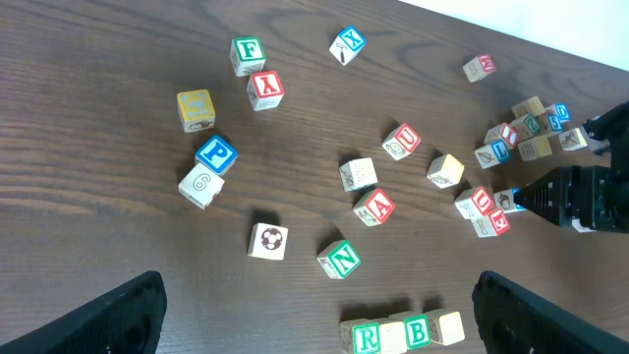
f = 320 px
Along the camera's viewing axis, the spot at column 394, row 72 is 18.2 inches out.
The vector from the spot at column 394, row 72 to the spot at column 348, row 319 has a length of 13.2 inches.
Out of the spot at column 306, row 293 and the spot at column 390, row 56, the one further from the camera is the spot at column 390, row 56.
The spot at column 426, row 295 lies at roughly 15.1 inches from the camera.
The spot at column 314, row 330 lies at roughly 12.9 inches from the camera.
